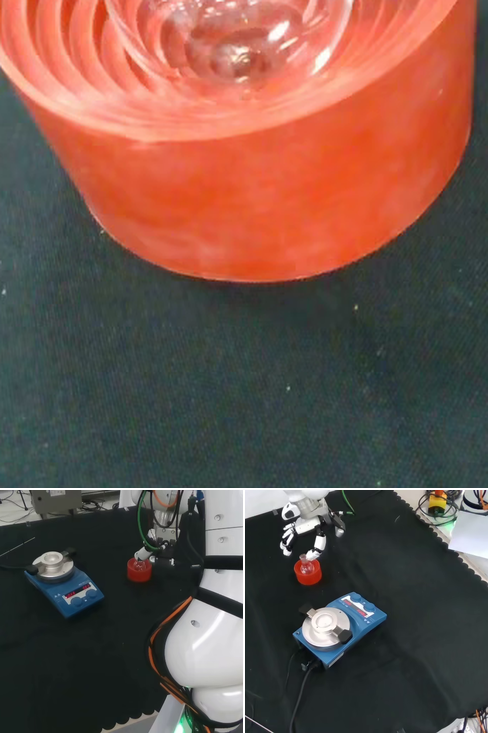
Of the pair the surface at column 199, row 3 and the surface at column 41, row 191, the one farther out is the surface at column 41, row 191.
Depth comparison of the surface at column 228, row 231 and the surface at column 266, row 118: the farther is the surface at column 228, row 231.
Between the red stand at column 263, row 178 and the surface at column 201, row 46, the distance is 0.034 metres.
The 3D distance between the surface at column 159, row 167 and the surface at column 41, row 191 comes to 0.063 metres.
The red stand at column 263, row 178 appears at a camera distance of 0.148 metres.
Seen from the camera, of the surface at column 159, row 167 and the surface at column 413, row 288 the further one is the surface at column 413, row 288.
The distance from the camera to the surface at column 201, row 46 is 0.165 metres.
